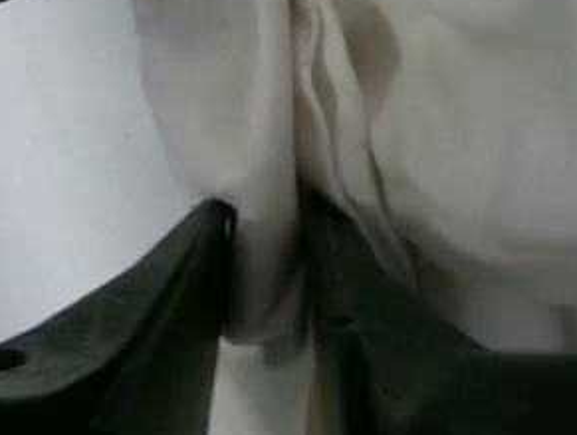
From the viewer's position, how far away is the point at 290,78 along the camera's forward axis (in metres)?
0.127

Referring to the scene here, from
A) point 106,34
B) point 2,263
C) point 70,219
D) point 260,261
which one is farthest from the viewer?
point 2,263

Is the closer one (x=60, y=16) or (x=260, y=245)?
(x=260, y=245)

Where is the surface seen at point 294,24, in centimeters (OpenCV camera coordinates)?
(0.1, -3.1, 12.4)

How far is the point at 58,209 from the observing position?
28.1cm

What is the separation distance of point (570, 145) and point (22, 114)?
0.221 meters

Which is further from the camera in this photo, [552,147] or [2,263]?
[2,263]

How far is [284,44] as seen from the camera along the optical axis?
0.407 ft

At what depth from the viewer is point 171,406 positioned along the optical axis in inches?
3.97

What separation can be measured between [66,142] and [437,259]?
0.532 feet

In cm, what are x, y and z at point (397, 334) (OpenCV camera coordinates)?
(1.2, 1.2, 8.6)

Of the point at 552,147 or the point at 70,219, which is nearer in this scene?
the point at 552,147

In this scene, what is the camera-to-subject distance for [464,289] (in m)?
0.124

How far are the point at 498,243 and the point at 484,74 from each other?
0.024 meters

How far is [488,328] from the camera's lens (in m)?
0.125

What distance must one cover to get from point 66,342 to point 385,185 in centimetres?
5.8

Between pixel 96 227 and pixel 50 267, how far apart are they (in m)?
0.062

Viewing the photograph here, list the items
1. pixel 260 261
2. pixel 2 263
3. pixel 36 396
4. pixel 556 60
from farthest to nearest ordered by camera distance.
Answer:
pixel 2 263, pixel 260 261, pixel 556 60, pixel 36 396

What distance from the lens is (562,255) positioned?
0.346ft

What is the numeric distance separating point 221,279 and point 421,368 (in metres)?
0.069

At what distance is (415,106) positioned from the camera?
115 millimetres

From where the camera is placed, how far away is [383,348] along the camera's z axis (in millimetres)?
81

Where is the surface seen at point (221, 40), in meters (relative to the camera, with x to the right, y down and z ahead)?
(-0.012, -0.031, 0.136)
